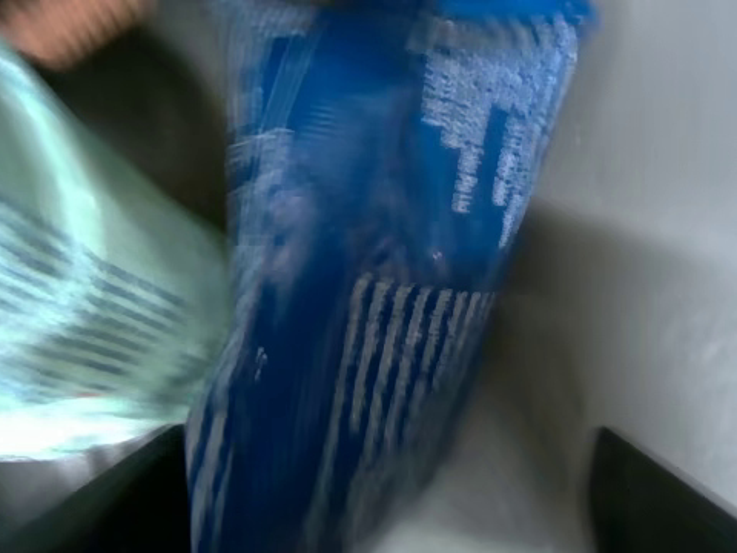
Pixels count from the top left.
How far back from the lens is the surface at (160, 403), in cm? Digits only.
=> 9.3
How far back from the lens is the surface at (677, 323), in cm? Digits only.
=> 9.1
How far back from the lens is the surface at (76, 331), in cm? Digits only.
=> 7.3
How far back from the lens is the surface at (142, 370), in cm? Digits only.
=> 8.4
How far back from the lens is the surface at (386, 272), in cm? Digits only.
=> 7.9
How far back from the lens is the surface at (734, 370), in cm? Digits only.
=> 9.0
